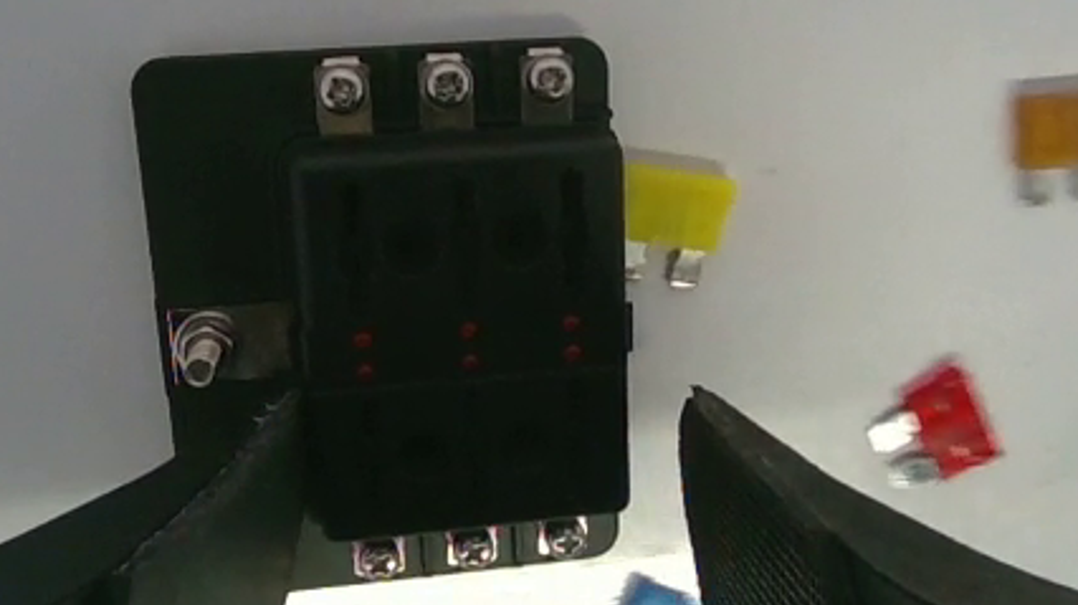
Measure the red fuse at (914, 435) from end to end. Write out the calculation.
Physical span ≈ 2.0 cm
Edge pixels: (880, 453), (978, 404)
Span in pixels = sqrt((978 - 880)^2 + (453 - 404)^2) = 110 px
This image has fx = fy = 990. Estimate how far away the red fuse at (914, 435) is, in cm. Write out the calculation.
Distance from the camera = focal length * physical span / span in pixels = 990 * 2.0 / 110 = 18.0 cm
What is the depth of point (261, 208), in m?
0.15
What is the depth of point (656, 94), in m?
0.16
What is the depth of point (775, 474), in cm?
11.2
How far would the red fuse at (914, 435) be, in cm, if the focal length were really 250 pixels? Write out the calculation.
Distance from the camera = focal length * physical span / span in pixels = 250 * 2.0 / 110 = 4.5 cm
